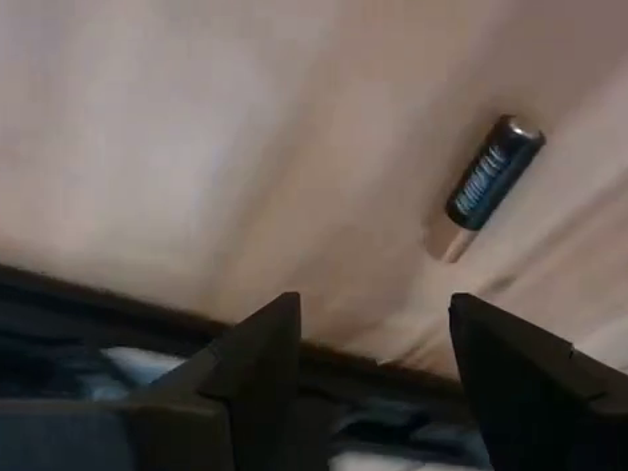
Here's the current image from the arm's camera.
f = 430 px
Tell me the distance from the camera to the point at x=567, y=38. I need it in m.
0.101 m.
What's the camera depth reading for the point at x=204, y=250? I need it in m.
0.154 m.
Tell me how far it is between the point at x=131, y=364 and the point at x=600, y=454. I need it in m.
0.165 m.
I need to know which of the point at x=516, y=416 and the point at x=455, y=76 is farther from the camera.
The point at x=455, y=76.
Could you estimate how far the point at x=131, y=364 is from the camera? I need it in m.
0.174 m.
